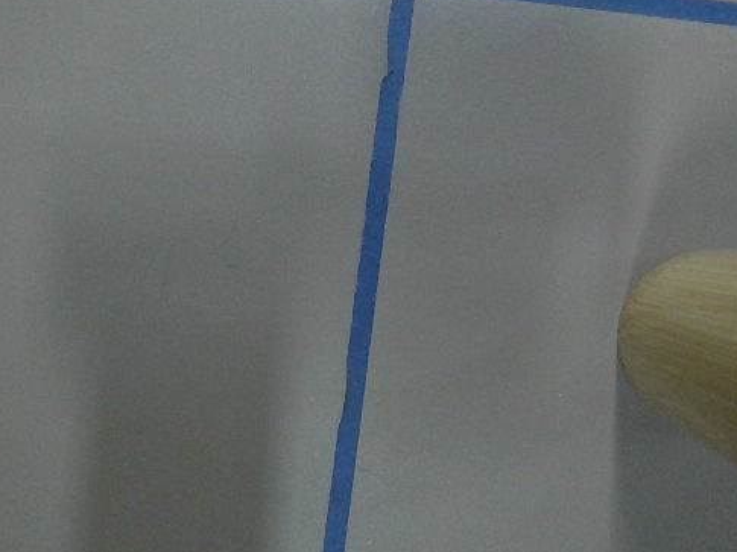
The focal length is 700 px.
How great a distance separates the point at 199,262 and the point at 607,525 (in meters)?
0.225

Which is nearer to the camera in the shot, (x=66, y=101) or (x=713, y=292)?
(x=713, y=292)

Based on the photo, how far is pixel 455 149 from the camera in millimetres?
318

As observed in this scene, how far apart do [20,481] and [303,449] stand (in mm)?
134

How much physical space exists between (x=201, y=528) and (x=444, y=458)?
11.8 cm

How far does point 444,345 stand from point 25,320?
0.194 metres

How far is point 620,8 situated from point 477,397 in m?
0.187

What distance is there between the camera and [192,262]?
322 mm

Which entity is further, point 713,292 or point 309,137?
point 309,137

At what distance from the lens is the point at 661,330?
283 mm

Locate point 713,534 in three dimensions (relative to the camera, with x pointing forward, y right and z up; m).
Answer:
(0.328, 0.160, -0.120)

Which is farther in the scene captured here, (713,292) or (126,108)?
(126,108)

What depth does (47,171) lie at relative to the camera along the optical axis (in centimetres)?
32.0

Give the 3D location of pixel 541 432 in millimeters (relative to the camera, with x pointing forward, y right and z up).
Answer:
(326, 80, -72)

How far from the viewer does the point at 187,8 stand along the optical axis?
1.033ft

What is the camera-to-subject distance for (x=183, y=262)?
32.2cm

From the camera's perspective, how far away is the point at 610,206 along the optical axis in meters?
0.318

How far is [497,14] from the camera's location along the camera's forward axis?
31.3cm

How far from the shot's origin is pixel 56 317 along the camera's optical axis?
0.325 metres

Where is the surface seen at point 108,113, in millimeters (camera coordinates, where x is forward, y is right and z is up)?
(318, -118, 74)

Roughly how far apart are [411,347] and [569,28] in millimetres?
160
